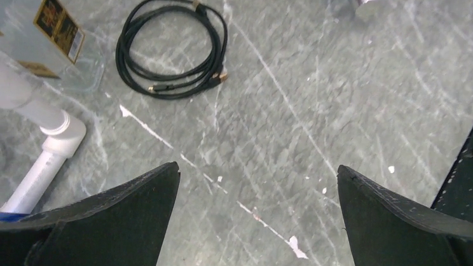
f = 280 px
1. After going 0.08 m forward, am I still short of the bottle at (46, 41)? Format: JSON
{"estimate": true}
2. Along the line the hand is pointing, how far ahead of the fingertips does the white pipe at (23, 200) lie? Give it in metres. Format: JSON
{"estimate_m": 0.058}
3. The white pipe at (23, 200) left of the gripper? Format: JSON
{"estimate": true}
